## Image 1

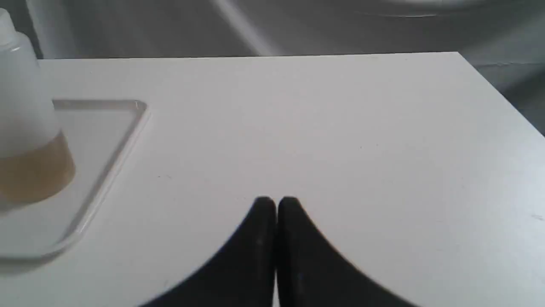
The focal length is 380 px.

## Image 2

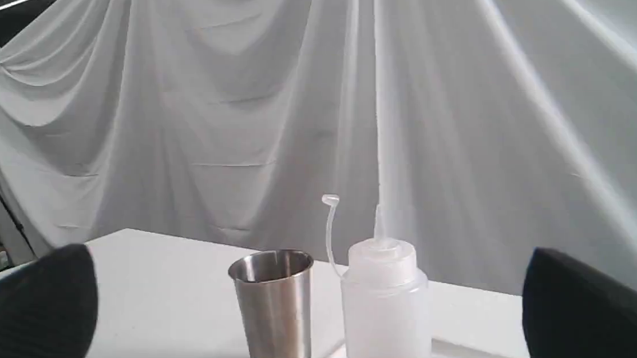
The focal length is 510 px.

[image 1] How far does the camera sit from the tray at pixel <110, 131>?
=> 47.6cm
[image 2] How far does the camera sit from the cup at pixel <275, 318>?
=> 48.7cm
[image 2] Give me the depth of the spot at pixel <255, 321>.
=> 48.7cm
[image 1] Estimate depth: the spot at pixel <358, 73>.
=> 63.8cm
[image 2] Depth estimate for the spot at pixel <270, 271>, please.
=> 54.5cm
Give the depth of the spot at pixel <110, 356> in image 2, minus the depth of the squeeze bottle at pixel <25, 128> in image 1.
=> 26.4cm
